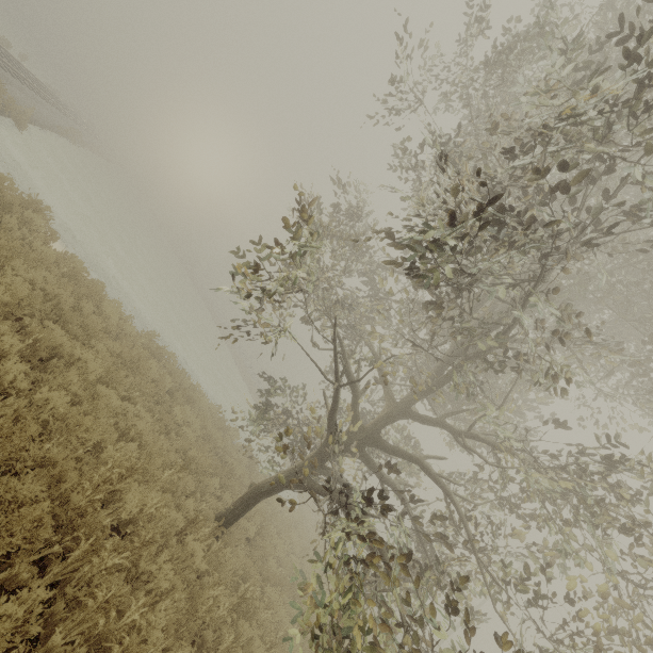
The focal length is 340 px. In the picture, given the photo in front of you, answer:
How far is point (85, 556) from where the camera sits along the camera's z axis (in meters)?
4.12

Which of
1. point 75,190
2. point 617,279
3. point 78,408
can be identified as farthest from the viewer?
point 75,190

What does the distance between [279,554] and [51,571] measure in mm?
8085

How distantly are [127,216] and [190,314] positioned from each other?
45.7 ft

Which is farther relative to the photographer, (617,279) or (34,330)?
(617,279)

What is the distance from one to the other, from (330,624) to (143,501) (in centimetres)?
334

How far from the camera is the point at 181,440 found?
8943 mm

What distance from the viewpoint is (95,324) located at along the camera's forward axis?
26.5 ft

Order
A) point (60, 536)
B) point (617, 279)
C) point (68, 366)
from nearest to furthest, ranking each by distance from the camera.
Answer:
1. point (60, 536)
2. point (68, 366)
3. point (617, 279)

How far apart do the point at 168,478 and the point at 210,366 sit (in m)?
19.6

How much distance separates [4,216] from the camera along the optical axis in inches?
288

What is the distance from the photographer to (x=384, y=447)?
7866 mm

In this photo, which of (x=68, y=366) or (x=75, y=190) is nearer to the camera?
(x=68, y=366)

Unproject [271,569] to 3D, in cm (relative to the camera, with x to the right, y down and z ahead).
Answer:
(-152, 663, 931)

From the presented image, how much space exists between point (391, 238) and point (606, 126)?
98.7 inches

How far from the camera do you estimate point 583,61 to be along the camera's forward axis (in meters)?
5.26

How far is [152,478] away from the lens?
21.3 feet

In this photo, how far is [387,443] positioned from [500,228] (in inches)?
214

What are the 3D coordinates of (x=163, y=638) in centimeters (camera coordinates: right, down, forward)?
(-210, 400, 435)

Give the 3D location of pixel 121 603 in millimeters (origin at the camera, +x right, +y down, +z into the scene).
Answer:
(-2586, 3495, 4274)

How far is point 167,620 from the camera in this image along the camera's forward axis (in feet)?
15.2

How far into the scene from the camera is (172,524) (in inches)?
245

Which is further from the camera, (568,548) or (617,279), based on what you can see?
(617,279)
